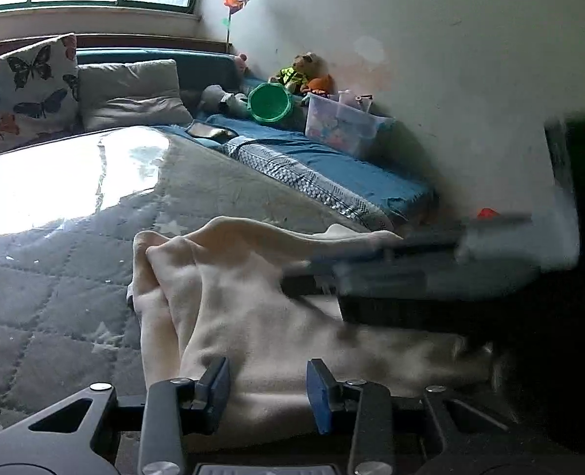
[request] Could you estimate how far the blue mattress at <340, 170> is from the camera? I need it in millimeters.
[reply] About 1585 millimeters from the camera.
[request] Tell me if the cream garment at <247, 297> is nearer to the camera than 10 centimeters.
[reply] No.
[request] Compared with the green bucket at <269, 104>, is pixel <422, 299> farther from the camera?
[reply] No.
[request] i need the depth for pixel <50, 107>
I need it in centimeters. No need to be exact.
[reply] Roughly 133 centimeters.
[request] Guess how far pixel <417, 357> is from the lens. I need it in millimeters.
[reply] Around 202 millimeters.
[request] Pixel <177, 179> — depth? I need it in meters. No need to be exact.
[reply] Somewhere near 0.38 meters.
